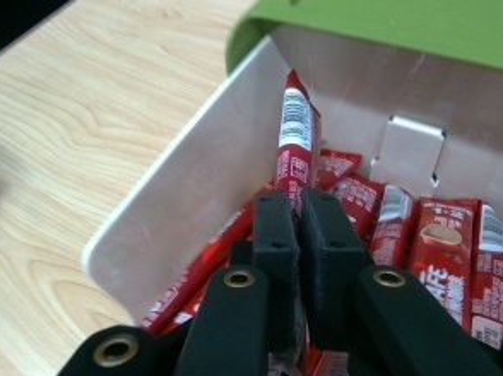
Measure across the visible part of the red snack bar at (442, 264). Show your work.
Real size: about 2.3 cm
Opposite edges: (409, 263), (469, 266)
Size in the image = sqrt((469 - 409)^2 + (266 - 263)^2) = 60 px
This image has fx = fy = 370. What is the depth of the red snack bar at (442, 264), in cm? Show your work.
Depth = focal length * real size / size in the image = 370 * 2.3 / 60 = 14.2 cm
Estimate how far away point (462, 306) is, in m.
0.14
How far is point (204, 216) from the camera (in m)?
0.16
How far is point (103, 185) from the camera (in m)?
0.28
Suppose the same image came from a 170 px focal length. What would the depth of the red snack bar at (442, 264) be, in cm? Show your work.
Depth = focal length * real size / size in the image = 170 * 2.3 / 60 = 6.5 cm
